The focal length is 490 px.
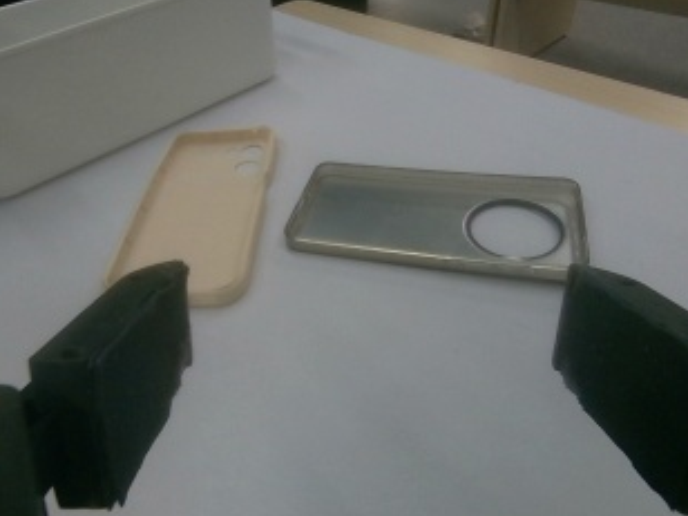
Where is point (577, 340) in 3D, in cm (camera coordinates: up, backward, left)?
(-1.6, -9.4, -4.5)

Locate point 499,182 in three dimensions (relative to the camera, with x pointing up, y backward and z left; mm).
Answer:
(50, -321, -102)

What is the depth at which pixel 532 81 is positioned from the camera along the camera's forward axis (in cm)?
46.0

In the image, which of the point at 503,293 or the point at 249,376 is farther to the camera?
the point at 503,293

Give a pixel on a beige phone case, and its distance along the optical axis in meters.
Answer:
(199, 213), 0.315 meters

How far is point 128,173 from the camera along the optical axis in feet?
1.157

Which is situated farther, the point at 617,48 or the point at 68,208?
the point at 617,48

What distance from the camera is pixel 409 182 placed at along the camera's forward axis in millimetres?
328

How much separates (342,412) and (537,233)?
15.8 cm

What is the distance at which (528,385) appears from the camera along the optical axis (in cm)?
21.8

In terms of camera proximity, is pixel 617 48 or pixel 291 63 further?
pixel 617 48

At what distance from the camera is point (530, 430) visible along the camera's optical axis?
0.204 meters

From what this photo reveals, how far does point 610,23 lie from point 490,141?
2.354 metres

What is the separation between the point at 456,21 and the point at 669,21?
92.0 centimetres

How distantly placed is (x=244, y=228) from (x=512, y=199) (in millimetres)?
169

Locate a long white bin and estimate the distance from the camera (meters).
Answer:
(83, 81), 0.327 meters

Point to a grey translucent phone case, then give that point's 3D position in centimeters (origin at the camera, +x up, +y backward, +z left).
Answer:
(436, 220), at (2.3, -29.9, -5.6)

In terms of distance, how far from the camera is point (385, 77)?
1.445 ft

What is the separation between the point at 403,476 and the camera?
193 millimetres

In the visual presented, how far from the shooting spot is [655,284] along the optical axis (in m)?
0.254
